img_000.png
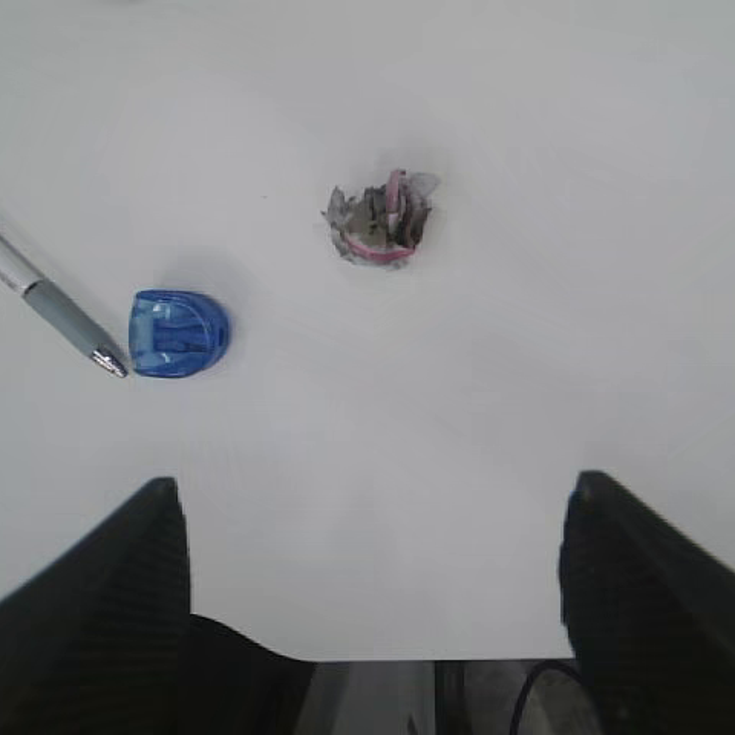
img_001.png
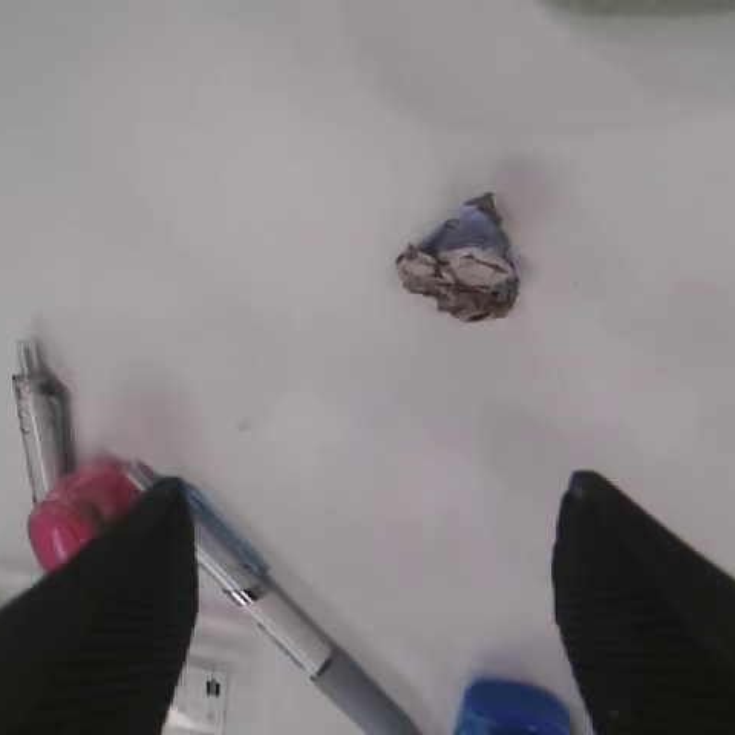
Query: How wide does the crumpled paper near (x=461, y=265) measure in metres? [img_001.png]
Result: 0.034
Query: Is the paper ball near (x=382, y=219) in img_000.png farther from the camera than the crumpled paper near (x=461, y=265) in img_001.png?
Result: yes
